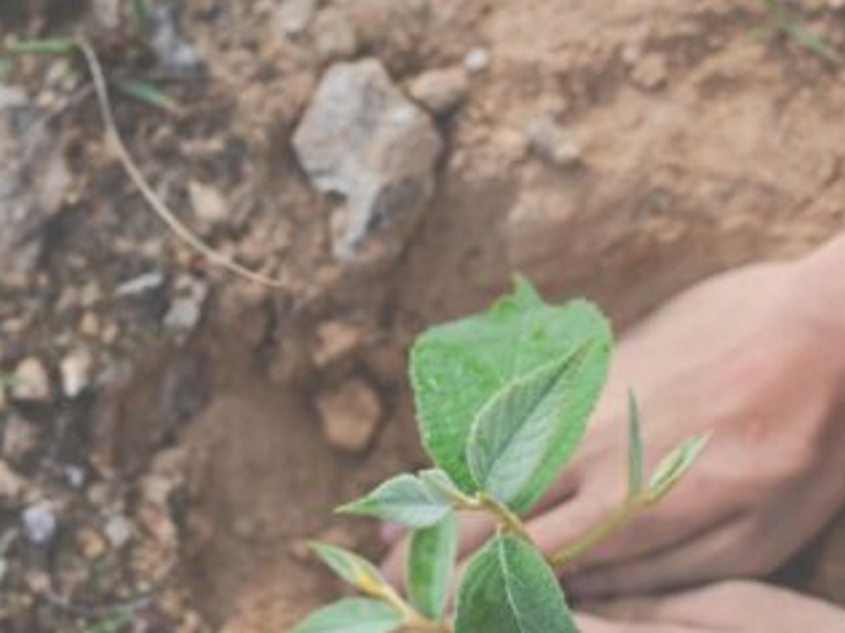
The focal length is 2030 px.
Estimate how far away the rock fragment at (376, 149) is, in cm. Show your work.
Edge pixels: (367, 58), (367, 264)
True size ≈ 6.9 cm
Apparent size = 264 - 58 = 206 px
Depth = focal length · true size / apparent size = 2030 · 6.9 / 206 = 68.0 cm
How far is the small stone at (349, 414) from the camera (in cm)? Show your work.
Edge pixels: (353, 377), (352, 452)
True size ≈ 2.6 cm
Apparent size = √((353 - 352)² + (452 - 377)²) = 75 px
Depth = focal length · true size / apparent size = 2030 · 2.6 / 75 = 70.4 cm
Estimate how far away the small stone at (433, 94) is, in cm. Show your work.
Edge pixels: (405, 87), (469, 87)
True size ≈ 2.2 cm
Apparent size = 469 - 405 = 64 px
Depth = focal length · true size / apparent size = 2030 · 2.2 / 64 = 69.8 cm
